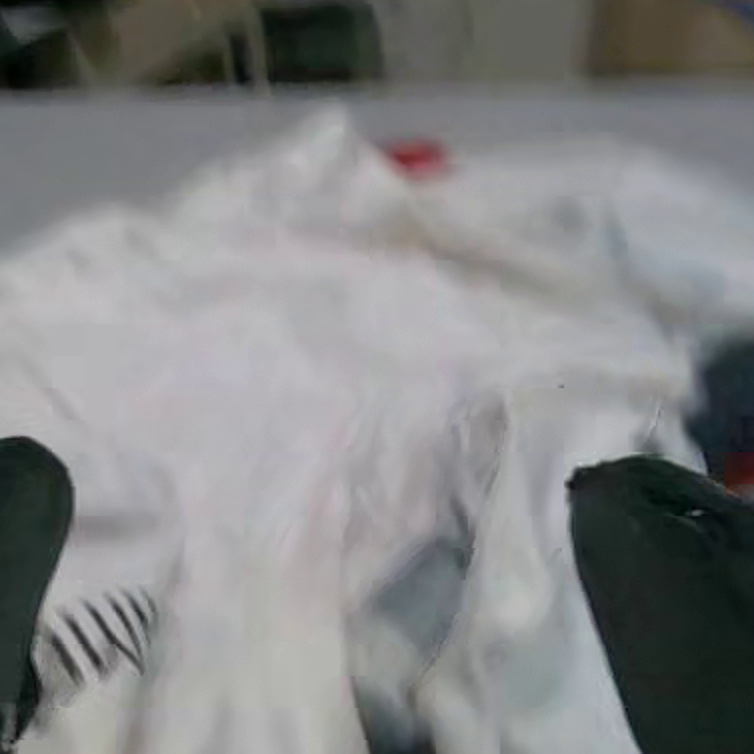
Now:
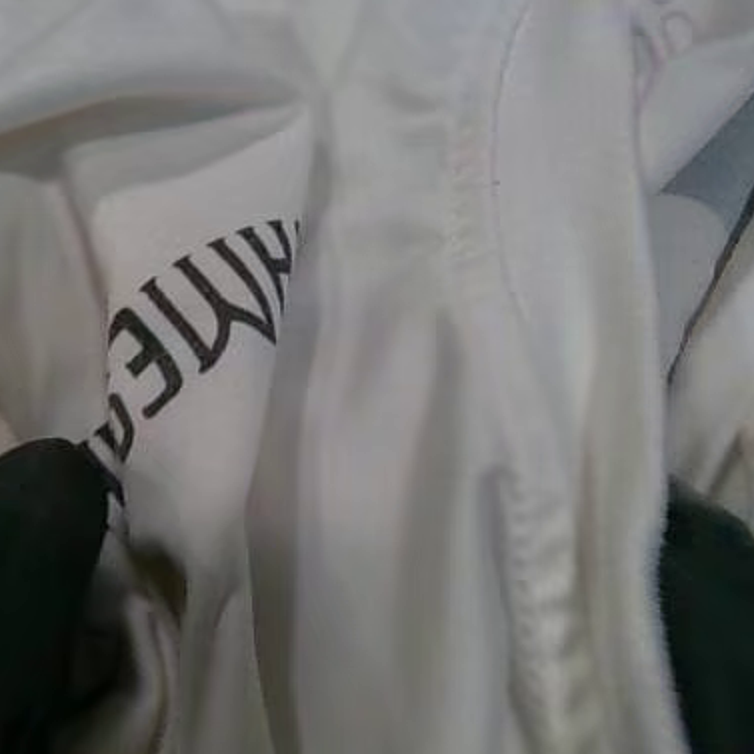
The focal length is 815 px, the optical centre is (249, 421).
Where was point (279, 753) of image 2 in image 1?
out of view
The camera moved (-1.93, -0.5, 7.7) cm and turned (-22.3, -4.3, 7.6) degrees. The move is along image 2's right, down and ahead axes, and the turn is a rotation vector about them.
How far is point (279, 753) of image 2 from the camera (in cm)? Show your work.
In image 1: out of view, so can't triangulate
Depth: about 8.4 cm
